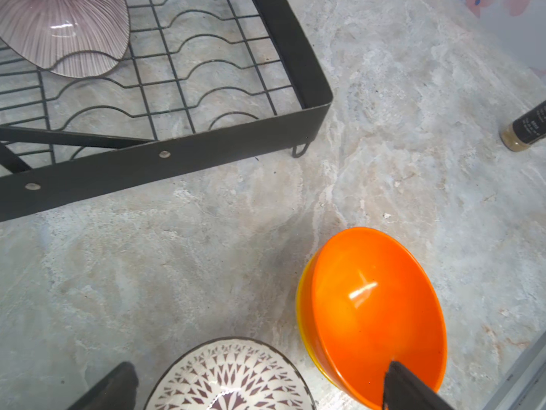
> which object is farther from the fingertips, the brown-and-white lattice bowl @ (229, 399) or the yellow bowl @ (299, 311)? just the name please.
the brown-and-white lattice bowl
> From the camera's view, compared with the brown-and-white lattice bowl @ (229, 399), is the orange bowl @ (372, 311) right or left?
right
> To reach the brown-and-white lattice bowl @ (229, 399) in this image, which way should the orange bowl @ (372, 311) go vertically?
down
